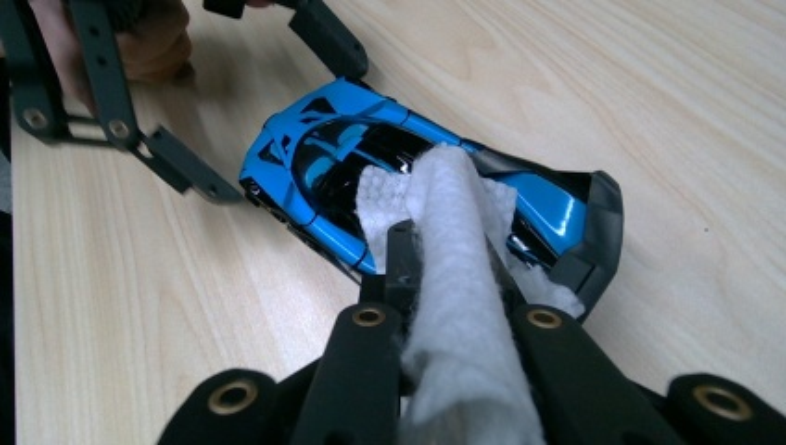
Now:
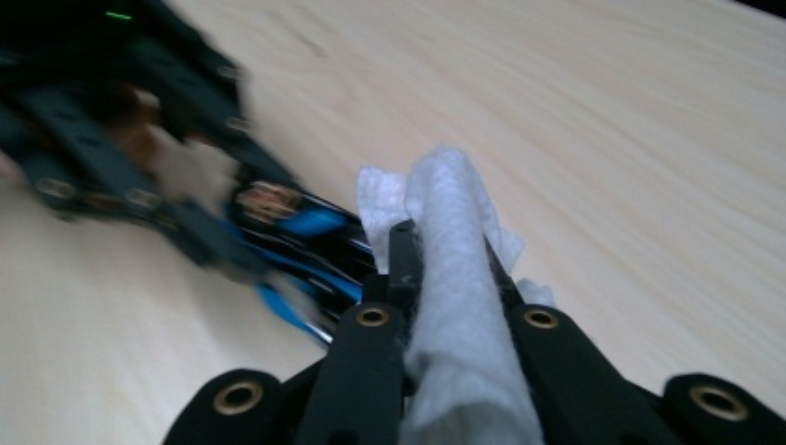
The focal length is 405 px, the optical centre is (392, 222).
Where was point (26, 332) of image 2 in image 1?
[103, 242]
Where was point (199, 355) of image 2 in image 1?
[241, 265]
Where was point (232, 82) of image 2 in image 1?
moved
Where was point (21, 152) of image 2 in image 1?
moved
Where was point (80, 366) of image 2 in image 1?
[143, 272]
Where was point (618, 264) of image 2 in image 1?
[749, 159]
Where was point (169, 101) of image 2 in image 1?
moved
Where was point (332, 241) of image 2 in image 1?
moved
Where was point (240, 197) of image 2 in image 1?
moved
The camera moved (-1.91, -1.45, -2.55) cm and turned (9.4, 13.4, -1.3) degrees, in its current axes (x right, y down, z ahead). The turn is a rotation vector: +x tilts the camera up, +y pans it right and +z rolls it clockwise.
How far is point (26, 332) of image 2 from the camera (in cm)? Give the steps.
Same point in image 1: (103, 242)
Lens distortion: small
Corrected for the turn = (103, 242) rotated by (-9.4, -13.4, 1.3) degrees = (-84, 314)
Shift in x = -84 - 26 = -110 px
Pixels from centre = -84 - 392 = -476 px
Depth = (focal length * move right - pixels from centre * move ahead) / shift = (405 * (-1.91) - (-476) * (-2.55)) / (-110) = (-773.55 - 1213.8) / (-110) = -1987.35 / (-110) = 18.1 cm
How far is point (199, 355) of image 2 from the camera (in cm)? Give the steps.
Same point in image 1: (241, 265)
Lens distortion: small
Corrected for the turn = (241, 265) rotated by (-9.4, -13.4, 1.3) degrees = (110, 339)
Shift in x = 110 - 199 = -89 px
Pixels from centre = 110 - 392 = -282 px
Depth = (focal length * move right - pixels from centre * move ahead) / shift = (405 * (-1.91) - (-282) * (-2.55)) / (-89) = (-773.55 - 719.1) / (-89) = -1492.65 / (-89) = 16.8 cm
